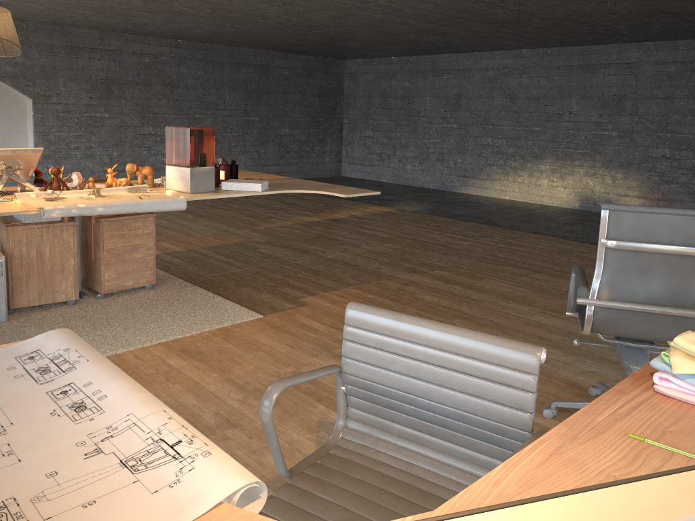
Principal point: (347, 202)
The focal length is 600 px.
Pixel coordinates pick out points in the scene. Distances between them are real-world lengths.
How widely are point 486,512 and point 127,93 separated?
10659 millimetres

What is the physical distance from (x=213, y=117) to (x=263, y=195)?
2.61m

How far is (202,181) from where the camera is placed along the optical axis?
13.8 ft

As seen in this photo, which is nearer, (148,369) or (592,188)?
(148,369)

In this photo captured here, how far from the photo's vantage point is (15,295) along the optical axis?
3727mm

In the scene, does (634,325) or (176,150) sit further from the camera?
(176,150)

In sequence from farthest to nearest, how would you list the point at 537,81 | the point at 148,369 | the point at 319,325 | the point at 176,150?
1. the point at 537,81
2. the point at 176,150
3. the point at 319,325
4. the point at 148,369

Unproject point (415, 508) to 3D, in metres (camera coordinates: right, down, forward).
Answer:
(0.14, 0.65, 1.27)

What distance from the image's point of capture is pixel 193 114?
36.0 feet

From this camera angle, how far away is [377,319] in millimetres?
1432

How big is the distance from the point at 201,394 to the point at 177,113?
8662mm

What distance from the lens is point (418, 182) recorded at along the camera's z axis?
1212cm

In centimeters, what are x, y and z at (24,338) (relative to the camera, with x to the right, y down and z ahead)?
(-182, 77, 337)

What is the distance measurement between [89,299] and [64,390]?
3.11 m

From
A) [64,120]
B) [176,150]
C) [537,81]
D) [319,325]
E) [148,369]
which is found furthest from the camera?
[537,81]

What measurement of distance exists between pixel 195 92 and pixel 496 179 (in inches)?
224

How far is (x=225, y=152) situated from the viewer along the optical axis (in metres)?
11.5

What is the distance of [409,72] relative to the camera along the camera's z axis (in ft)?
39.6

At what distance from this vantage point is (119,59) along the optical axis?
9.91 m

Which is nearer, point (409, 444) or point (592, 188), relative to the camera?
point (409, 444)

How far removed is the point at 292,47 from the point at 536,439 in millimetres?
10721

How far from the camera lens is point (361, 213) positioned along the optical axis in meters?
8.11

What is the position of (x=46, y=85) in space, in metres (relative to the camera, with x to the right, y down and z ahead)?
(-4.62, -1.79, 9.19)
